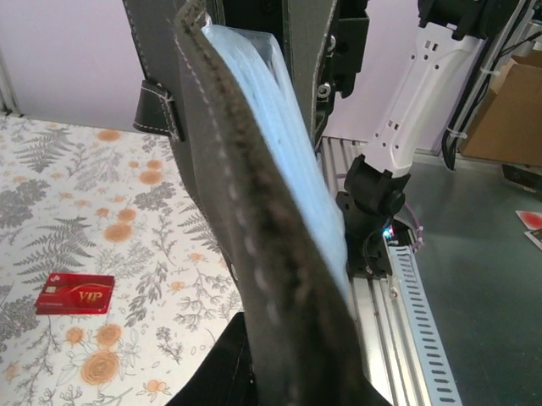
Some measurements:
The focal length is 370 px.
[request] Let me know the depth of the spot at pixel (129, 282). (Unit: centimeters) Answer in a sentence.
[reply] The distance between the lens and the spot at pixel (129, 282) is 50.8 centimetres.
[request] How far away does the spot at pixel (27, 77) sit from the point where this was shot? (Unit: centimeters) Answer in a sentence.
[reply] The spot at pixel (27, 77) is at a depth of 79.3 centimetres.
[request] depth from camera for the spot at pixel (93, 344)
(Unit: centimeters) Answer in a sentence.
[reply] The image puts the spot at pixel (93, 344) at a depth of 43.7 centimetres.
